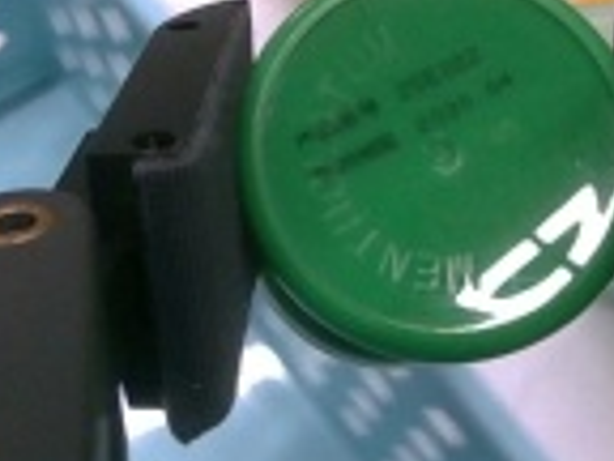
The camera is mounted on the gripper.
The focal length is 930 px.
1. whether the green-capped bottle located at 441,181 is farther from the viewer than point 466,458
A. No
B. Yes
A
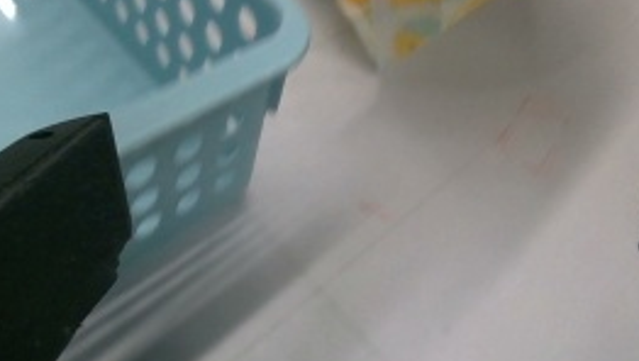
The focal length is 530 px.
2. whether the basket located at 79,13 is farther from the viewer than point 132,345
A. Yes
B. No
A
